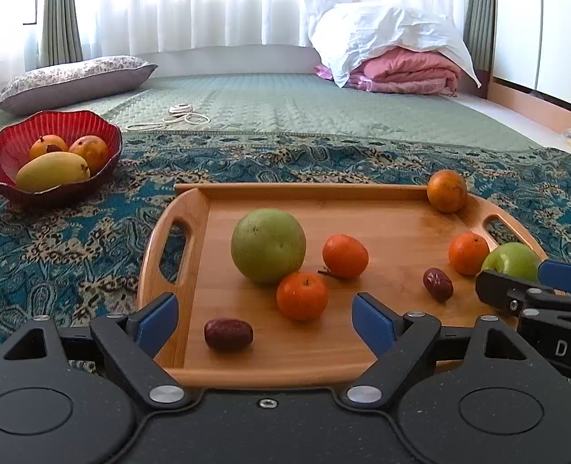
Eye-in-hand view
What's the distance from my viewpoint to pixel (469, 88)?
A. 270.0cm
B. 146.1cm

B. 146.1cm

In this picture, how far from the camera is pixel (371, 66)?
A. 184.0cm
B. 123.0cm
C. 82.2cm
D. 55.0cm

B. 123.0cm

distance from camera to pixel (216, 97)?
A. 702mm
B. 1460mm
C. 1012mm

C. 1012mm

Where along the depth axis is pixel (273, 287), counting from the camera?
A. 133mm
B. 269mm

B. 269mm

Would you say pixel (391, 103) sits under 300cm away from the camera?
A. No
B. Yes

B. Yes

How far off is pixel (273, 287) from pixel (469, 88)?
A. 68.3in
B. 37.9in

A. 68.3in

